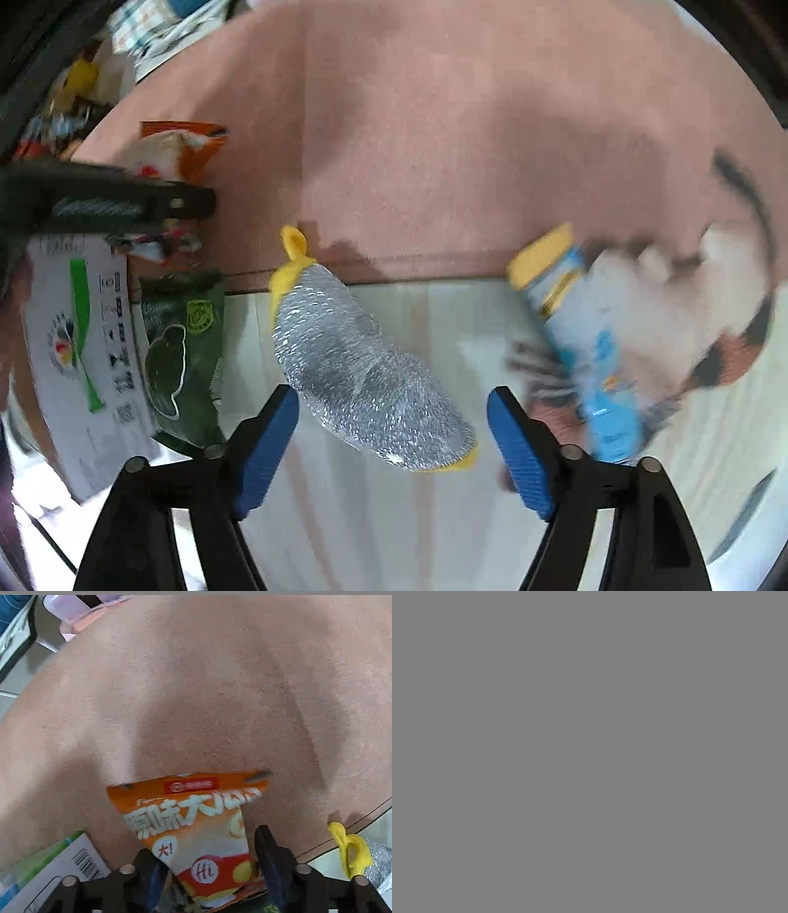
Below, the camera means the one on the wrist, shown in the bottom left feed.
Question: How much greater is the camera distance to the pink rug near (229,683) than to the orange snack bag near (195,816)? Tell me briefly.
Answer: The pink rug near (229,683) sits 0.033m further back.

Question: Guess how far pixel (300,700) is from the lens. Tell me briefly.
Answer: 0.115m from the camera.

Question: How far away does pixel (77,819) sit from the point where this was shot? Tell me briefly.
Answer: It's roughly 0.138m from the lens.

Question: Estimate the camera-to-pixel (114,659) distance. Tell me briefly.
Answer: The depth is 0.122m.

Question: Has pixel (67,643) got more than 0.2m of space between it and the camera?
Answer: No.

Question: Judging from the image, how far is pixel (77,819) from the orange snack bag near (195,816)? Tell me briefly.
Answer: My estimate is 0.112m.

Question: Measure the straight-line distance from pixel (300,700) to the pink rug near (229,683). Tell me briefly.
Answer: 0.047m or so.

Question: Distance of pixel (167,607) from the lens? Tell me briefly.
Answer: About 0.115m.

